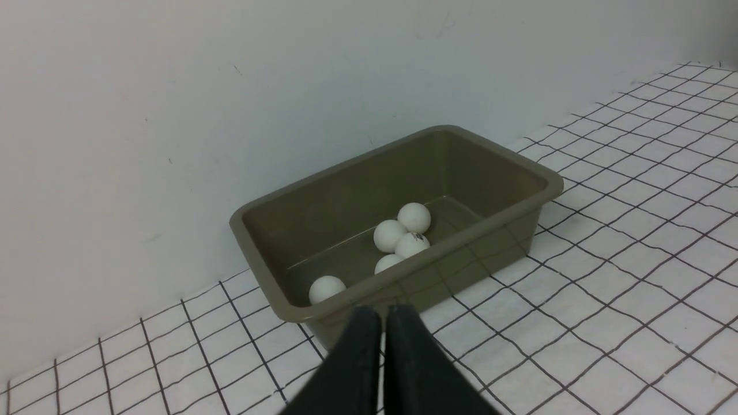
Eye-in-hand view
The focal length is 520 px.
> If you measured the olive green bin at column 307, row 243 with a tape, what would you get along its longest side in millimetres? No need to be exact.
303 millimetres
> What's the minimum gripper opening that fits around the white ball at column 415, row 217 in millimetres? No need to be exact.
38 millimetres
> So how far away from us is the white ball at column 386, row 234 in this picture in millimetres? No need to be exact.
591 millimetres
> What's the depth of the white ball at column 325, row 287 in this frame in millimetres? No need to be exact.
529 millimetres
